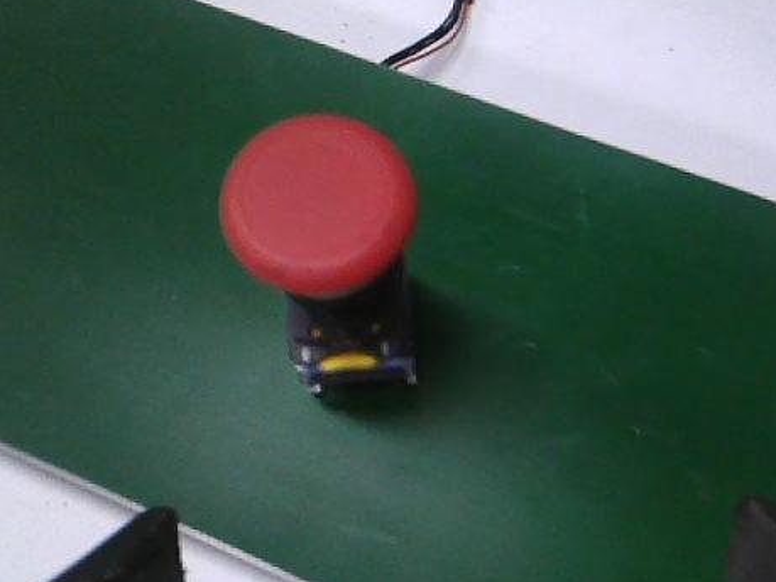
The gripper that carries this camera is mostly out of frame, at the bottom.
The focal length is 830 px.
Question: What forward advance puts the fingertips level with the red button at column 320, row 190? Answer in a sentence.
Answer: The fingertips would come level with the red button at column 320, row 190 after a forward move of 6.2 cm.

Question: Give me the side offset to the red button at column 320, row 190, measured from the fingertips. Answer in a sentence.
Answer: Lining my fingers up with the red button at column 320, row 190 takes a sideways move of 2.9 cm left.

